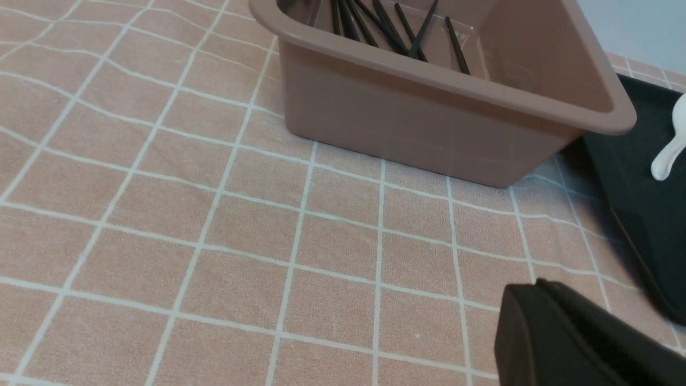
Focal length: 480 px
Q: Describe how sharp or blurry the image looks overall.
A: Slightly soft, but clear enough
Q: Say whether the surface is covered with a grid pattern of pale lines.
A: Yes, pale lines form a grid across the surface.
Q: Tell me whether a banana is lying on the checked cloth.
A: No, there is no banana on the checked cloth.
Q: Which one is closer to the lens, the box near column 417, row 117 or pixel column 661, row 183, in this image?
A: the box near column 417, row 117
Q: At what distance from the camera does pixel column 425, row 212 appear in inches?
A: about 12.1 inches
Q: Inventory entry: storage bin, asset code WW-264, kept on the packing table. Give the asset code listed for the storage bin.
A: The asset code listed for the storage bin is WW-264.
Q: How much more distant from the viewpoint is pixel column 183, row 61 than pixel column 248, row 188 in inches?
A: about 2.3 inches
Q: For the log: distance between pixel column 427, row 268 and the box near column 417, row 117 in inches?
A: about 3.5 inches
